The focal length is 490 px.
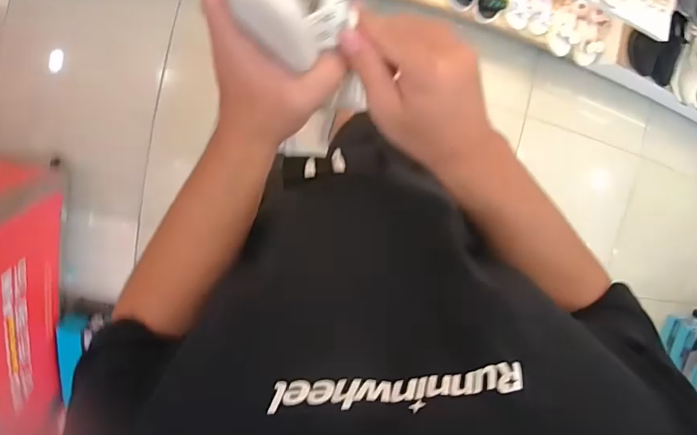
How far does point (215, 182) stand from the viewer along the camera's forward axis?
372mm

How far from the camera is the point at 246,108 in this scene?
1.169 feet

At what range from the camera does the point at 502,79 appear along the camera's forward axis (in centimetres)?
156.8

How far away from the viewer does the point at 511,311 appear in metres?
0.259

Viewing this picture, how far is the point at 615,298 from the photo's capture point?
39.5cm

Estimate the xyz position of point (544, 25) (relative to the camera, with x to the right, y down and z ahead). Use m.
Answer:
(0.599, -0.590, 1.342)

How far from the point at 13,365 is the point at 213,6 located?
1106mm

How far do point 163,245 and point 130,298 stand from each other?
0.193ft

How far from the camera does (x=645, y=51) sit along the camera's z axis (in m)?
1.276

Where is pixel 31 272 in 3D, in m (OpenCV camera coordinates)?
(-0.806, 0.138, 1.054)

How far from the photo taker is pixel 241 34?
1.058 feet

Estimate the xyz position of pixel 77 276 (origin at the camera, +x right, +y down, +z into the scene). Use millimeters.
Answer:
(-960, 209, 1541)

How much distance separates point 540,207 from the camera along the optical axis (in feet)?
1.195

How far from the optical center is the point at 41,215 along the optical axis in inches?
43.35
